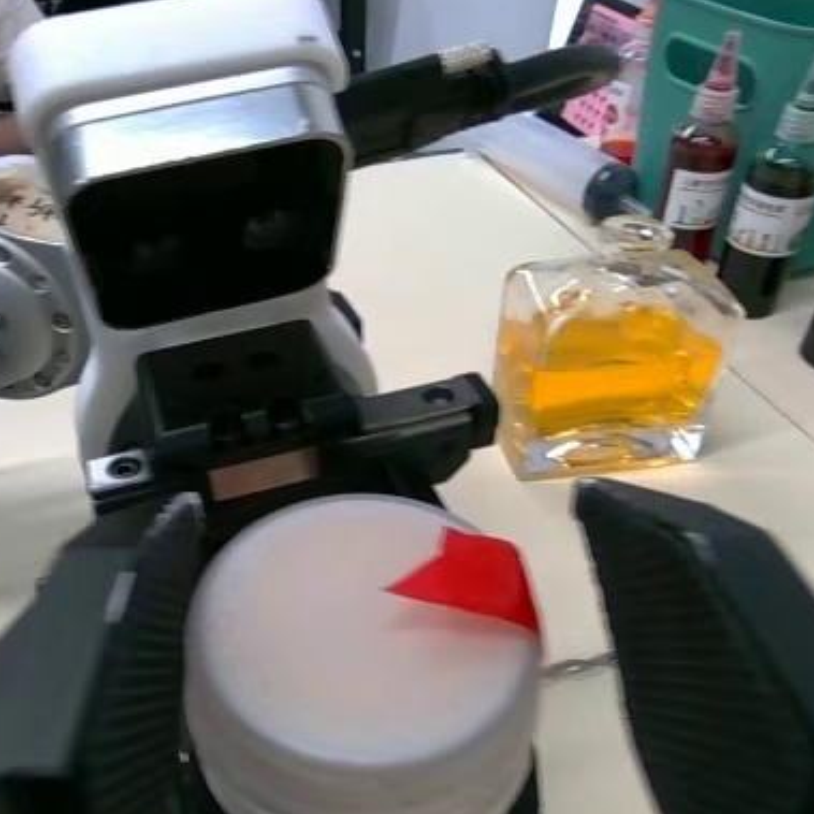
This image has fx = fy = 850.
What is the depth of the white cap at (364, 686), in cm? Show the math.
Real span ≈ 3.8 cm
Opposite edges: (188, 676), (536, 696)
Apparent span = √((536 - 188)² + (696 - 676)²) = 349 px
Depth = focal length · real span / apparent span = 850 · 3.8 / 349 = 9.3 cm
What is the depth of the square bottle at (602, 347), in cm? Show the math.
Real span ≈ 10.1 cm
Opposite edges: (494, 355), (728, 338)
Apparent span = √((728 - 494)² + (355 - 338)²) = 235 px
Depth = focal length · real span / apparent span = 850 · 10.1 / 235 = 36.5 cm
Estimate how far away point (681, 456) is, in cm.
40.3
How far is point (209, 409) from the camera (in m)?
0.15
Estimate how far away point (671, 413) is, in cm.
38.7
